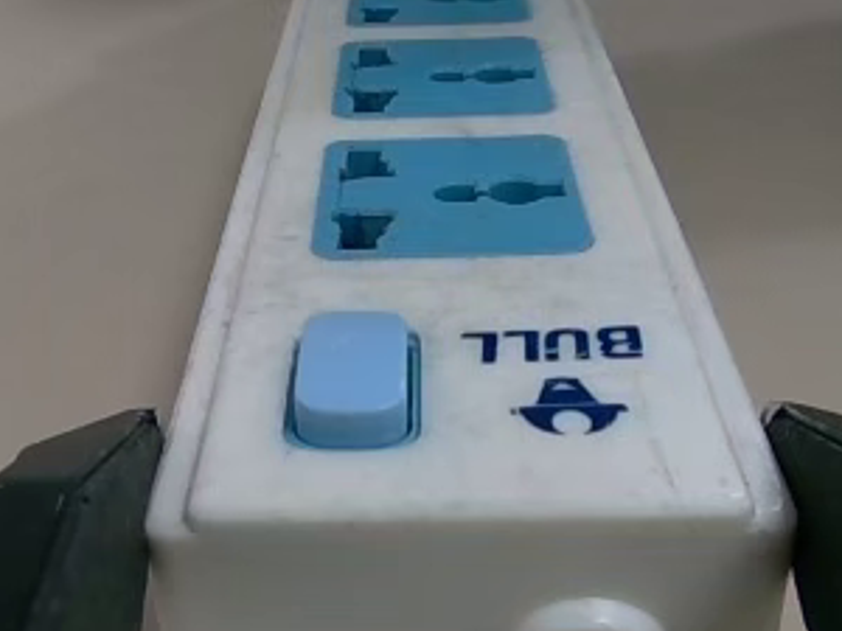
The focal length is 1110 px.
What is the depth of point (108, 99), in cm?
26.4
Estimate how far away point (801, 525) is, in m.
0.093
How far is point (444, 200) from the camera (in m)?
0.140
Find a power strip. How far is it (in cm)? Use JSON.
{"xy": [470, 458], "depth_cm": 9.6}
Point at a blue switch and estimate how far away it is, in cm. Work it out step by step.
Location: (357, 354)
Endpoints: (293, 380), (413, 380)
Size in the image = 413 - 293 = 120 px
Actual size ≈ 1.1 cm
Depth = focal length · actual size / size in the image = 1110 · 1.1 / 120 = 10.2 cm
